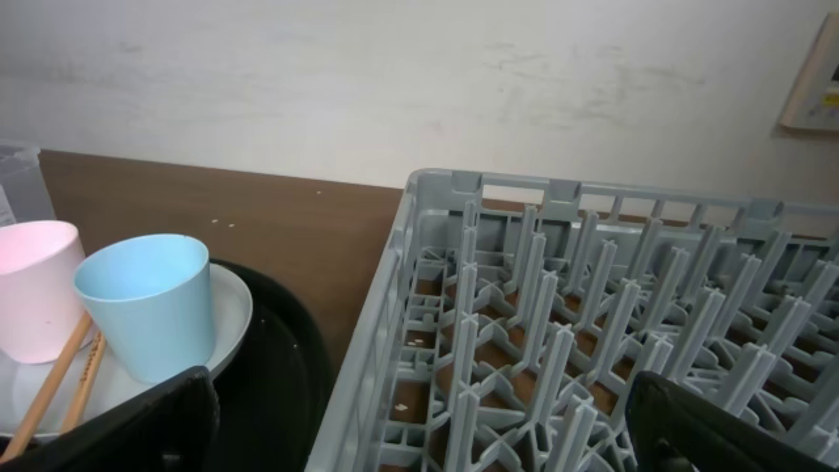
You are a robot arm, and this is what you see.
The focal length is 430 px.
> What is the current distance between the fingertips and the blue cup?
(a) 29in
(b) 11in
(c) 18in
(b)
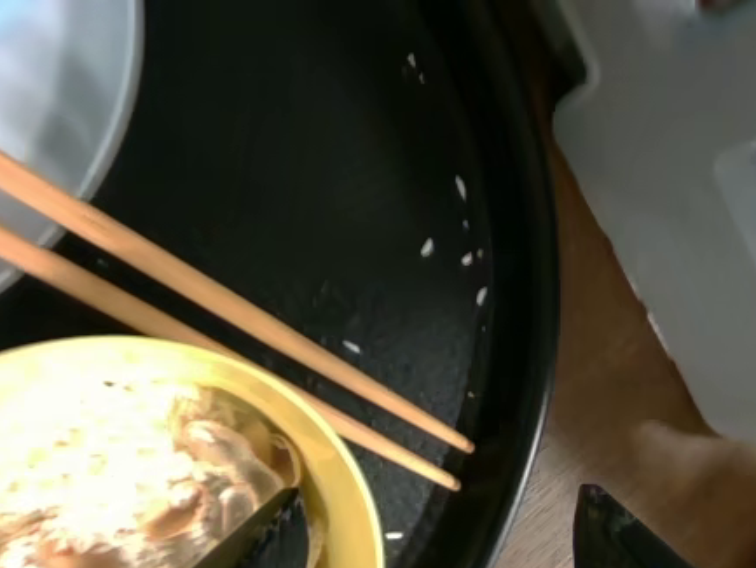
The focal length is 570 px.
> What is the current distance between the fingertips and the round black tray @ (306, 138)?
(a) 3in
(b) 23in
(c) 11in
(d) 5in
(d)
